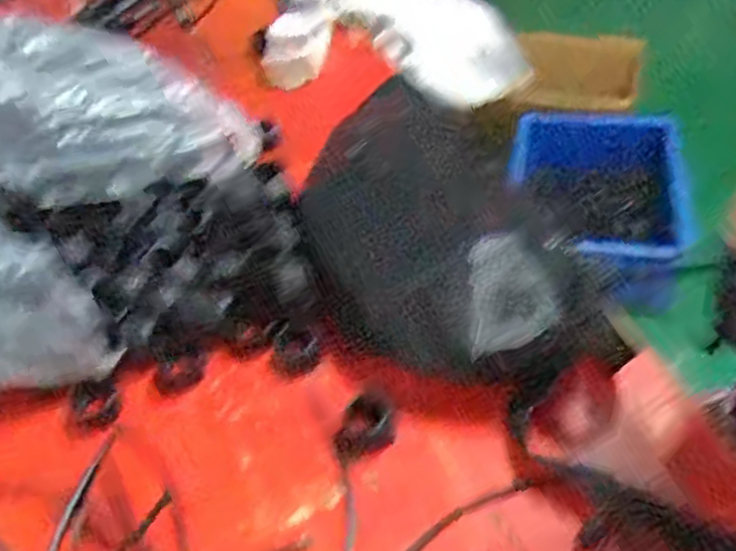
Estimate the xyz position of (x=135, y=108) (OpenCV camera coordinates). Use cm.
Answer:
(-19.1, -13.8, 56.6)

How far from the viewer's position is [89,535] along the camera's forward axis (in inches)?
14.93

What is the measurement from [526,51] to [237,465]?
1432mm

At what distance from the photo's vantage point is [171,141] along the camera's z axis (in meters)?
0.56

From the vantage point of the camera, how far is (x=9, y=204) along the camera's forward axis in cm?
51.3

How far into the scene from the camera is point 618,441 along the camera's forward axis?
395mm

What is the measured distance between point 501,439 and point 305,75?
1.558 ft

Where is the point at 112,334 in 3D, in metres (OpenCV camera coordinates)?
(-0.168, 0.039, 0.451)

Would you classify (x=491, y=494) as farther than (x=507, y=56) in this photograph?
No

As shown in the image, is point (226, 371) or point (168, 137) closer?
point (226, 371)

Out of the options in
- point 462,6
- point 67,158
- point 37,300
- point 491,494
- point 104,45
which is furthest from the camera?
point 462,6

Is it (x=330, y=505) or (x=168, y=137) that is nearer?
(x=330, y=505)

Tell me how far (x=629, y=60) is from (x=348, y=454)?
65.71 inches

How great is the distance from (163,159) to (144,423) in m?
0.23

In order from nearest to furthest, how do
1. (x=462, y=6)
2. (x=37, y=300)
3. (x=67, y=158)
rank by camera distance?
(x=37, y=300) < (x=67, y=158) < (x=462, y=6)

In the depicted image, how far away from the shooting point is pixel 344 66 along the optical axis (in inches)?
32.39

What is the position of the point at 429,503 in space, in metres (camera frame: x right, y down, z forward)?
(0.033, 0.124, 0.374)

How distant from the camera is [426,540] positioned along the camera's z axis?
36.0 centimetres

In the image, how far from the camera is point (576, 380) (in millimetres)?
406

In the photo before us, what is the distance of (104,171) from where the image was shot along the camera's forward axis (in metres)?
0.54

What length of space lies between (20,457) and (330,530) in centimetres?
19.8

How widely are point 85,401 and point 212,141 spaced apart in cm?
24.6

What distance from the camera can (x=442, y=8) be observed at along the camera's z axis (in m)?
1.49
